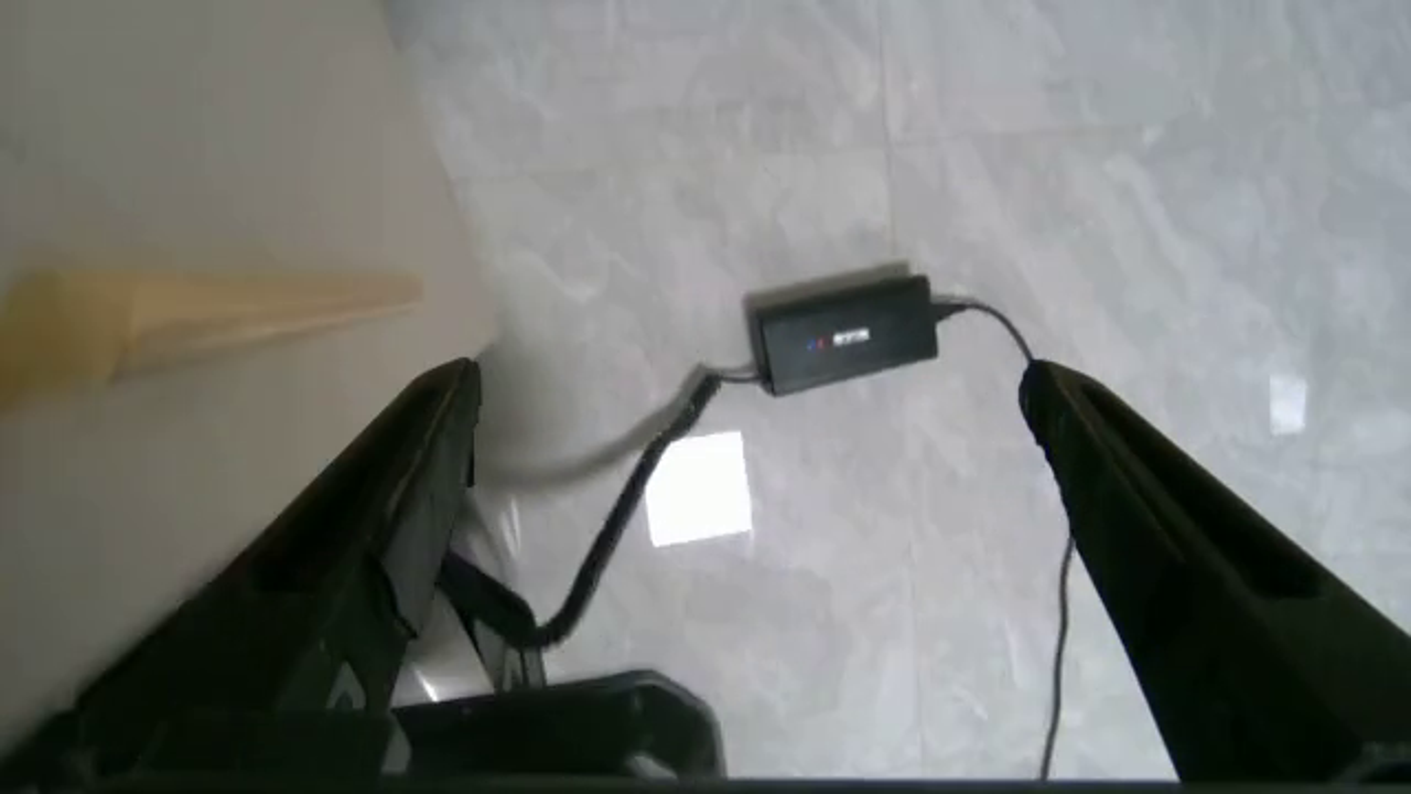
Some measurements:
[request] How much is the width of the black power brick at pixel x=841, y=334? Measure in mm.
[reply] 100 mm
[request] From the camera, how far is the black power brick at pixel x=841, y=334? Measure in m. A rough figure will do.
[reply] 0.82 m
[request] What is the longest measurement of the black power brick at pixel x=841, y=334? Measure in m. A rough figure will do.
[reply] 0.21 m
